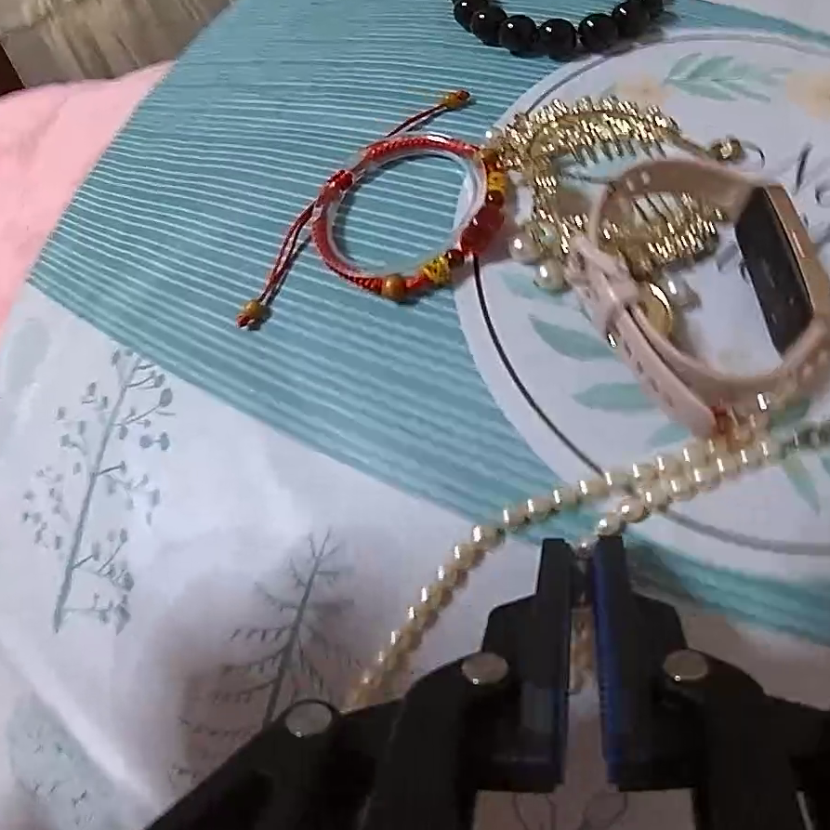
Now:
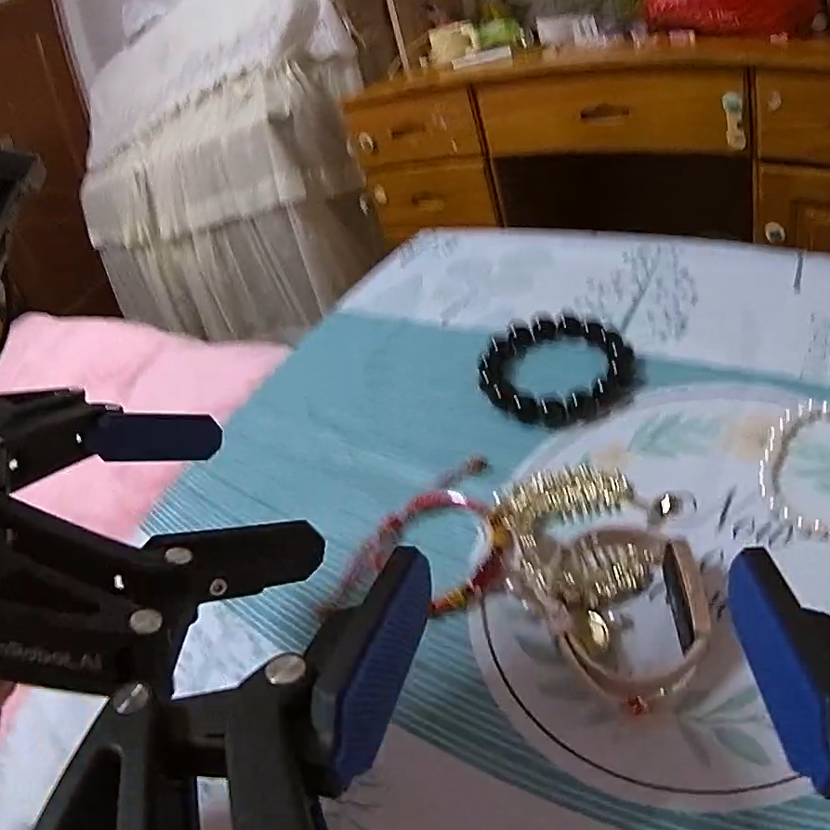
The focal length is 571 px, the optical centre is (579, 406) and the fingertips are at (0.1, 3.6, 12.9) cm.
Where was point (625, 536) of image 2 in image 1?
[689, 177]
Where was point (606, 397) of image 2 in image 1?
[628, 27]
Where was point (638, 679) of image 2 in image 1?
[733, 377]
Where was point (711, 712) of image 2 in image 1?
[811, 435]
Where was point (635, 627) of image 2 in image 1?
[704, 306]
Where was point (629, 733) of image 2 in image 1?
[703, 462]
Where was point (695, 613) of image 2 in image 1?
[810, 285]
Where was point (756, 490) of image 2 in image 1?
out of view
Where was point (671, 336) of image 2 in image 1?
out of view
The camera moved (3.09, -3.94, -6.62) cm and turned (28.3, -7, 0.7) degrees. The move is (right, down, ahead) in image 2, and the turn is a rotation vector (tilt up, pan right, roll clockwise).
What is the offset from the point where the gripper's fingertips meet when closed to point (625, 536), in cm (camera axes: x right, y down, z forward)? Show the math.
Same point in image 1: (689, 177)
Lens distortion: noticeable, but triangulation still works here
Without the rotation = (689, 177) rotated by (-28.3, 7, -0.7) degrees = (754, 467)
Shift in x = 754 − 625 = 129 px
Pixels from centre = 754 − 579 = 175 px
Depth = (focal length × move right − pixels from centre × move ahead) / shift = (571 × 3.09 − 175 × (-6.62)) / 129 = (1764.39 − (-1158.5)) / 129 = 2922.89 / 129 = 22.7 cm
Right of the camera ≈ 1.9 cm
Down from the camera ≈ 5.3 cm
From the fingertips = (right, down, depth) − fingertips = (1.9, 5.3, 22.7) − (0.1, 3.6, 12.9) = (1.8, 1.7, 9.8) cm
Between the fingers? no
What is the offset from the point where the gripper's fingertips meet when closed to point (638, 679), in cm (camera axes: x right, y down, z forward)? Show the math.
Same point in image 1: (733, 377)
Lens distortion: noticeable, but triangulation still works here
Without the rotation = (733, 377) rotated by (-28.3, 7, -0.7) degrees = (835, 680)
Shift in x = 835 − 638 = 197 px
Pixels from centre = 835 − 579 = 256 px
Depth = (focal length × move right − pixels from centre × move ahead) / shift = (571 × 3.09 − 256 × (-6.62)) / 197 = (1764.39 − (-1694.72)) / 197 = 3459.11 / 197 = 17.6 cm
Right of the camera ≈ 2.0 cm
Down from the camera ≈ 9.3 cm
From the fingertips = (right, down, depth) − fingertips = (2.0, 9.3, 17.6) − (0.1, 3.6, 12.9) = (1.9, 5.7, 4.7) cm
Between the fingers? no
